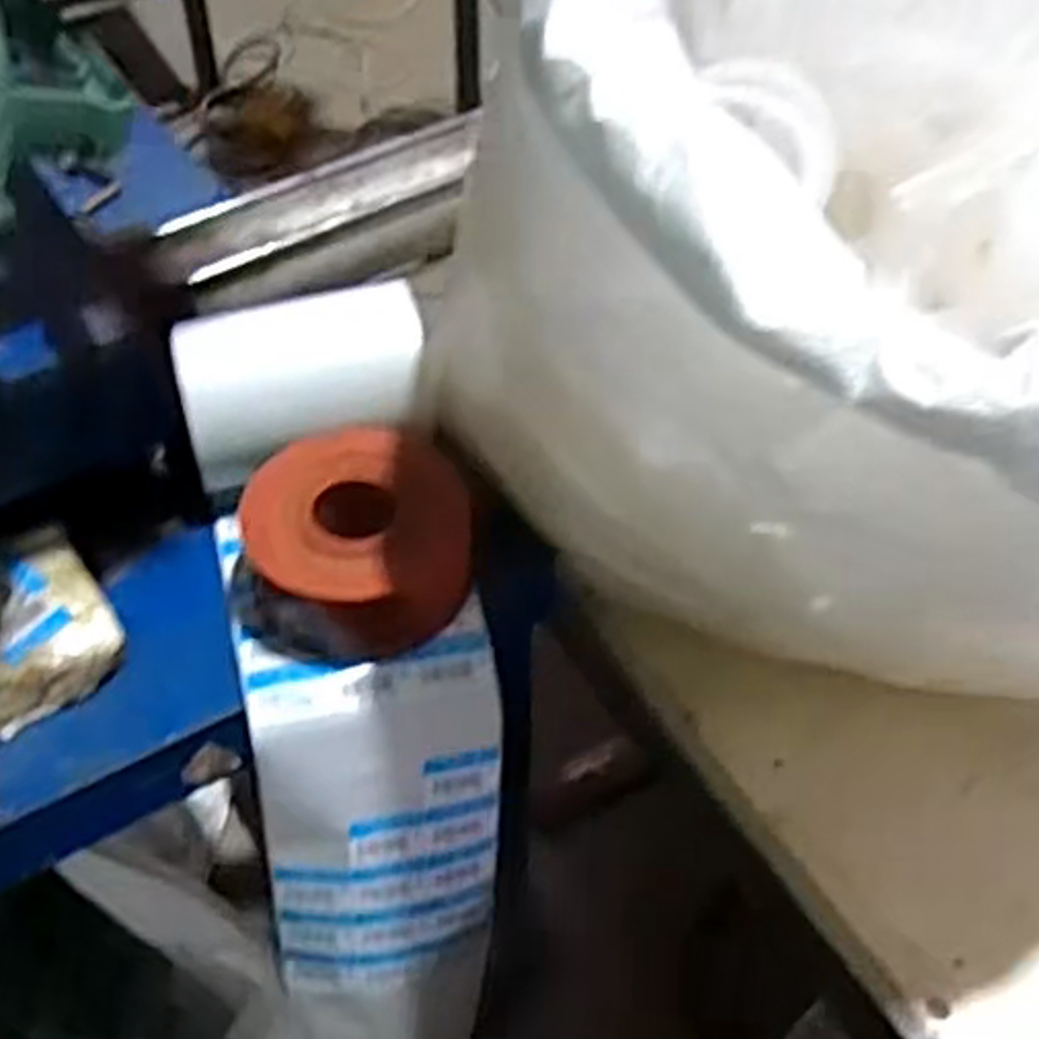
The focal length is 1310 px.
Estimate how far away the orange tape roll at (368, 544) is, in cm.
58.7
